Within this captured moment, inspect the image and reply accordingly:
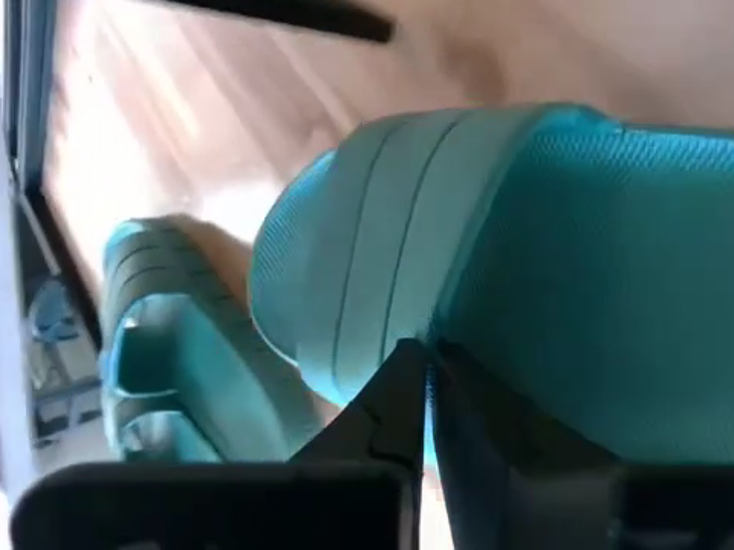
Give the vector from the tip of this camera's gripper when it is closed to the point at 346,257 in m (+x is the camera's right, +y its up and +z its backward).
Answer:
(-0.021, 0.025, -0.025)

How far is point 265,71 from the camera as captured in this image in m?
0.281

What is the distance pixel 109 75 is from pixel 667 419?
0.484 meters

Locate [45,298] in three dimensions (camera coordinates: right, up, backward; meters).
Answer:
(-0.394, -0.029, -0.622)

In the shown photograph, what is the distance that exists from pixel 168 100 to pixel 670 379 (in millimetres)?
365

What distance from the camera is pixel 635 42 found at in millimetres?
148

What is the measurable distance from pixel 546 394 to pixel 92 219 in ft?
1.750

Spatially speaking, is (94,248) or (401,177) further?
(94,248)

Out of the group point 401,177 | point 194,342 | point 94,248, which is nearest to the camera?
point 401,177

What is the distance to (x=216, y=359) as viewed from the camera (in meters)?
0.338

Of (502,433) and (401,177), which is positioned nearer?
(502,433)

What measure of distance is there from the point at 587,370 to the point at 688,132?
7.2 centimetres

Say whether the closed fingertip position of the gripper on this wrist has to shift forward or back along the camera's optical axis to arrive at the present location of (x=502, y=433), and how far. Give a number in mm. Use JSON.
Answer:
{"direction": "back", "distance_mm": 44}

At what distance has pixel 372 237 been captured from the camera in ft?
0.421

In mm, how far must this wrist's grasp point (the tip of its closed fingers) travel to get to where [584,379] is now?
54

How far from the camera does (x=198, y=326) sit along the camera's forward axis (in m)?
0.347

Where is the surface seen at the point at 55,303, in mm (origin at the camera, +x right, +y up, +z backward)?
(-384, -35, -626)

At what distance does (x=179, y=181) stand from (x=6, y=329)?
8.52 inches

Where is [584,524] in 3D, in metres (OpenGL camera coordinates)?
(0.019, -0.021, -0.041)

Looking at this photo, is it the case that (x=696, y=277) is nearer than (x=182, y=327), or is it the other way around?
(x=696, y=277)

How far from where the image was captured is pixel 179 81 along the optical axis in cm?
35.3

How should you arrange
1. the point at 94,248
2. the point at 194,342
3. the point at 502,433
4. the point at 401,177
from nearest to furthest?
the point at 502,433
the point at 401,177
the point at 194,342
the point at 94,248

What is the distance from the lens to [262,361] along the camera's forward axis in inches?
12.43

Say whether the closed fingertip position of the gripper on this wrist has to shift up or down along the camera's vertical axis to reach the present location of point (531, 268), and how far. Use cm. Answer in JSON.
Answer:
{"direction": "up", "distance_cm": 2.2}

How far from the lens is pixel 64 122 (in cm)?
54.7

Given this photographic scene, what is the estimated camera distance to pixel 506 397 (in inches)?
2.96

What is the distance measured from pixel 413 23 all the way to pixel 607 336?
148 mm
